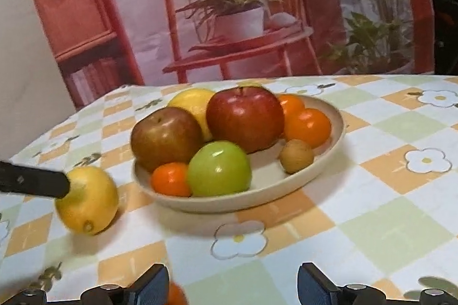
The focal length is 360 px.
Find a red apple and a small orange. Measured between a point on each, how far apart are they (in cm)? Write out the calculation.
Red apple: at (244, 116), depth ≈ 29.5 cm
Small orange: at (308, 126), depth ≈ 29.6 cm
Offset across the image ≈ 5.5 cm
Depth offset = 29.6 - 29.5 = 0.1 cm
Total distance = sqrt(offset across the image^2 + depth offset^2) = sqrt(5.5^2 + 0.1^2) = 5.5 cm
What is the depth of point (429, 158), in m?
0.260
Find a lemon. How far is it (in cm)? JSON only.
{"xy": [88, 207], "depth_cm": 26.3}
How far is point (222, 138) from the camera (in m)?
0.312
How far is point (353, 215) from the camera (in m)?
0.232
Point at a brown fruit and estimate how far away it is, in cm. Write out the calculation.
Pixel: (170, 134)
Edges: (130, 147), (201, 128)
Span in pixels = sqrt((201 - 130)^2 + (147 - 128)^2) = 73 px
True span ≈ 6.5 cm
Distance = focal length * true span / span in pixels = 360 * 6.5 / 73 = 32.1 cm
